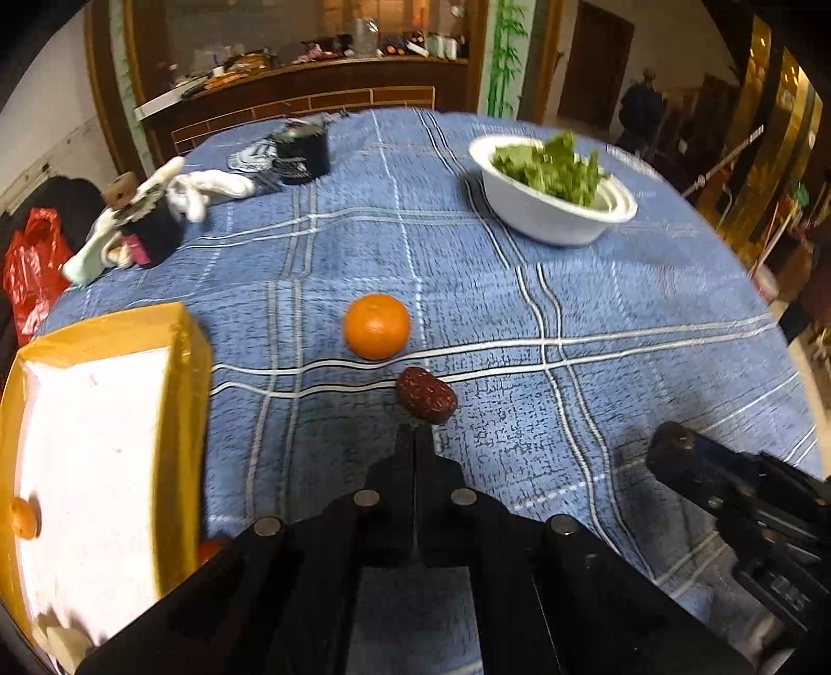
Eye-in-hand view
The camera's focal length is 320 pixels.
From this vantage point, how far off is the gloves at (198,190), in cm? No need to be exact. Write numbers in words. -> twenty-two centimetres
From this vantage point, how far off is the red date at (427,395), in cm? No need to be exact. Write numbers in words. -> fifteen centimetres
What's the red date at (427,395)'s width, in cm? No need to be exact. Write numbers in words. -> two centimetres
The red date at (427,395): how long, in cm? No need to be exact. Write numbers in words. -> three centimetres
